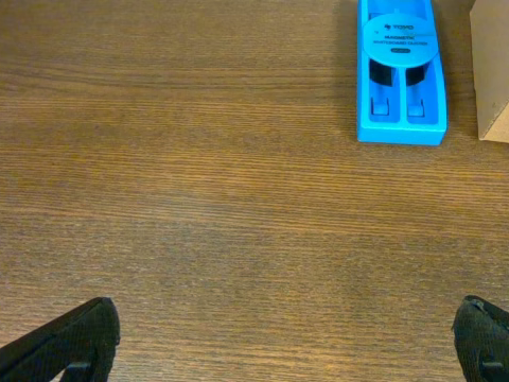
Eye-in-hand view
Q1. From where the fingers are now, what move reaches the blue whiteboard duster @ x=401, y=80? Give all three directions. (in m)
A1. Right: 0.072 m, up: 0.039 m and forward: 0.161 m

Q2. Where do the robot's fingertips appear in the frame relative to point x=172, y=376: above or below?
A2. Above

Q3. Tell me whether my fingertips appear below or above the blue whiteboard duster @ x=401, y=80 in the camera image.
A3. Below

